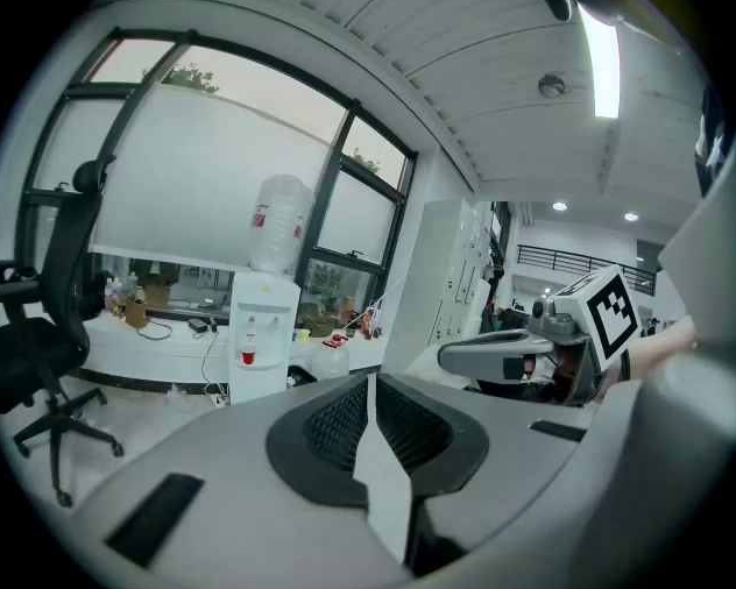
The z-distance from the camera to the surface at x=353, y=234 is 1.64m.
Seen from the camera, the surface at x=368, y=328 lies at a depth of 1.66m.
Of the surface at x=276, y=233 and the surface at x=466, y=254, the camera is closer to the surface at x=276, y=233.
